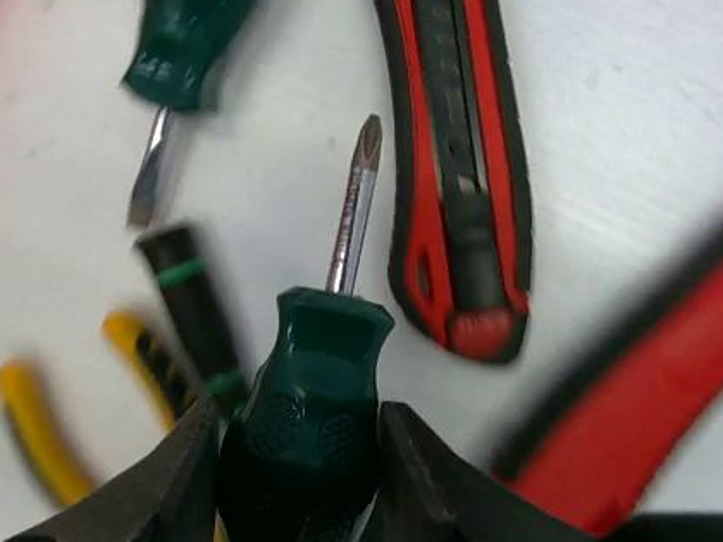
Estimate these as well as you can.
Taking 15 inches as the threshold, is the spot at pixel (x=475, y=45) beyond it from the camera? No
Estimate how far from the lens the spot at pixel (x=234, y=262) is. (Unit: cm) It's roughly 20.8 centimetres from the lens.
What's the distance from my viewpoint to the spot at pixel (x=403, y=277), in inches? 7.6 inches, roughly.
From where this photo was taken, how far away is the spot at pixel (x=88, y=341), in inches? 8.3 inches, roughly.
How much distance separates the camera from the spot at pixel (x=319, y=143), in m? Roughly 0.206 metres from the viewpoint.
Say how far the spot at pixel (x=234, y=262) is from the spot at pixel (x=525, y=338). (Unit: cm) My estimate is 9.0 centimetres.
